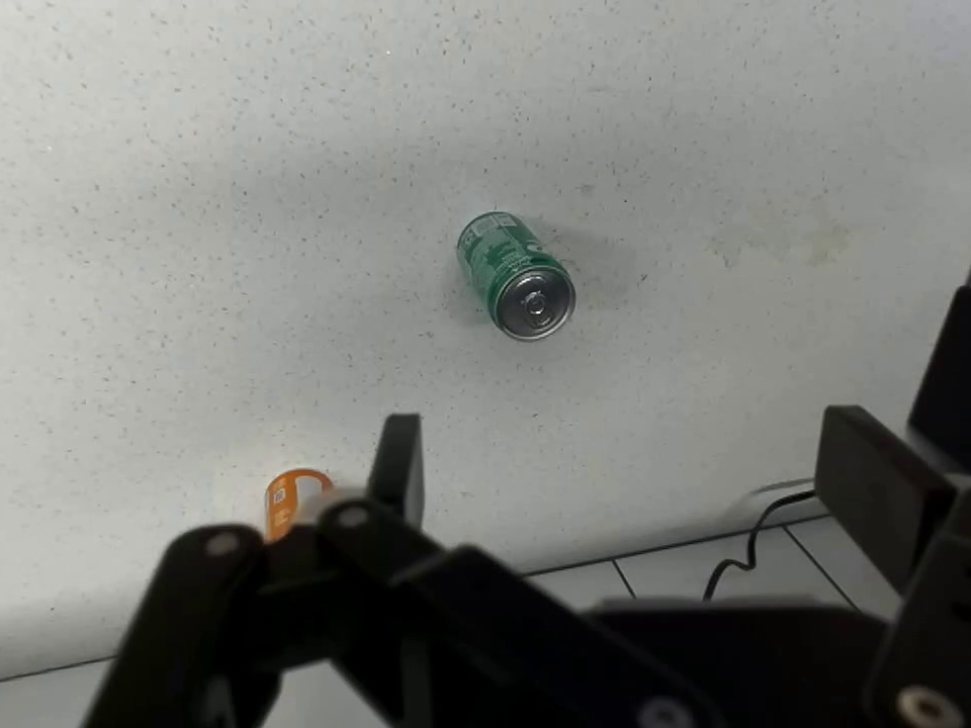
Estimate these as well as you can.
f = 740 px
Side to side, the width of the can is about 5.2 centimetres.
